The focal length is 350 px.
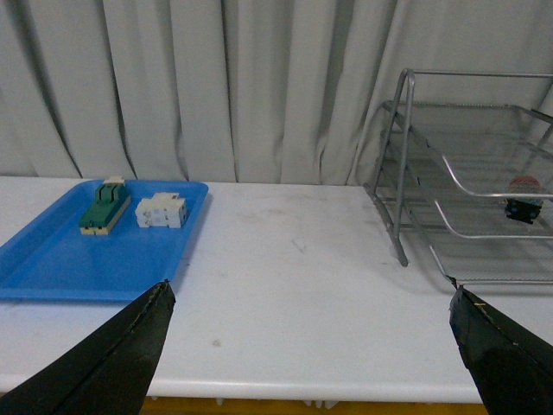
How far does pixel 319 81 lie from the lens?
613mm

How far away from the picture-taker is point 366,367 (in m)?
0.375

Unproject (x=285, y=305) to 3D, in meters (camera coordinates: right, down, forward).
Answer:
(0.012, 0.121, 0.449)

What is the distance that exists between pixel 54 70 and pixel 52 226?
0.920ft

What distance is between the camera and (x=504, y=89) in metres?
0.627

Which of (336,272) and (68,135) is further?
(68,135)

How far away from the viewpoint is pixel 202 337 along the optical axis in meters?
0.402

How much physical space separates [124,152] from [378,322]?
58.4 cm

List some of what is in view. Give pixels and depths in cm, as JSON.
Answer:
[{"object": "blue tray", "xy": [53, 259], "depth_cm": 51.8}, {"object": "green switch", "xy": [104, 207], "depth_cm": 58.2}]

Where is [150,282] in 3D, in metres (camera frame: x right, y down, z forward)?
(-0.174, 0.097, 0.478)

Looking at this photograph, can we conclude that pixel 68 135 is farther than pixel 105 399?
Yes

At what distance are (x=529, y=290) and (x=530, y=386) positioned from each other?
1.730ft

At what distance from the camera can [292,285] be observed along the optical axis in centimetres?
48.2

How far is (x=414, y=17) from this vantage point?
559 millimetres

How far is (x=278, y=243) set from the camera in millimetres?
569

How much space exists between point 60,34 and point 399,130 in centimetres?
61.1

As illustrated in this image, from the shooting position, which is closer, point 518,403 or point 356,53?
point 518,403

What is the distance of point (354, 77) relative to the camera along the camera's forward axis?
60.6 centimetres
